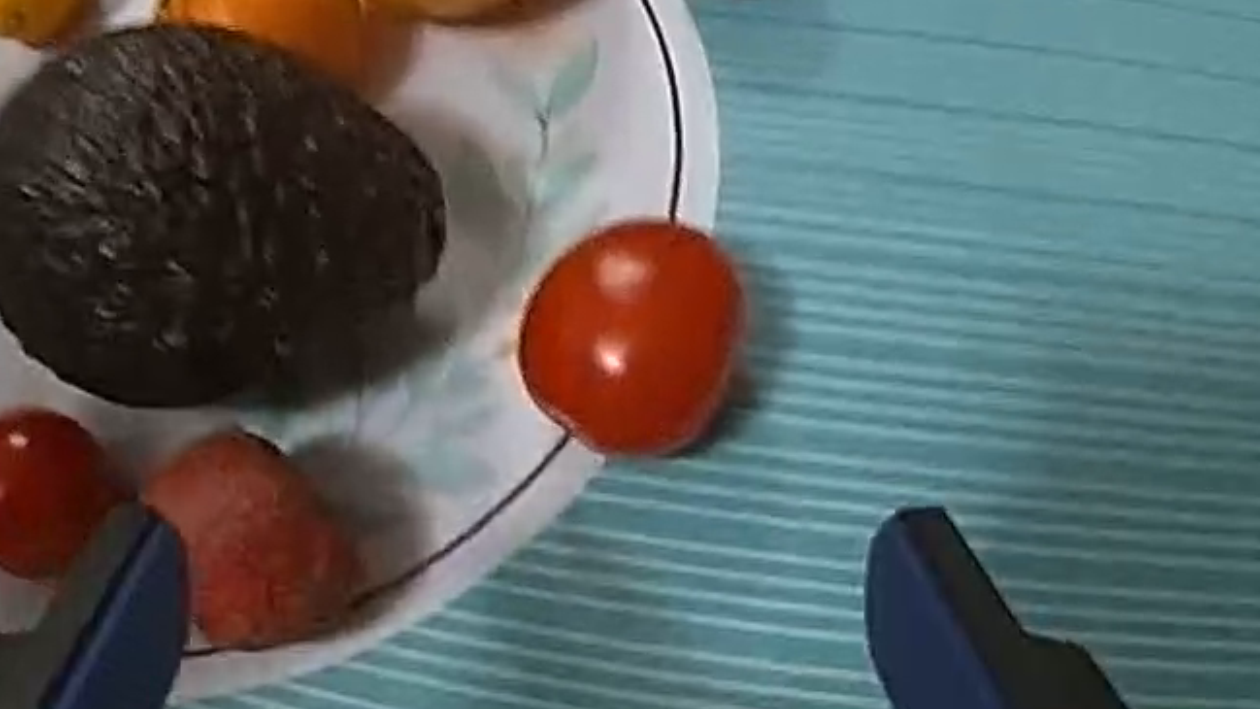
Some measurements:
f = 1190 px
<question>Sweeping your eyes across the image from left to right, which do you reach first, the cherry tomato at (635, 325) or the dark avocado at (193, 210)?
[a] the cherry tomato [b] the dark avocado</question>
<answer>b</answer>
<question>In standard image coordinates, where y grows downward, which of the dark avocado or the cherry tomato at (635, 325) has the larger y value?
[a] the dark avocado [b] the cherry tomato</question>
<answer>b</answer>
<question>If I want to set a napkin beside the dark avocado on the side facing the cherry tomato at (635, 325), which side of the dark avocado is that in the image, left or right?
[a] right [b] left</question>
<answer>a</answer>
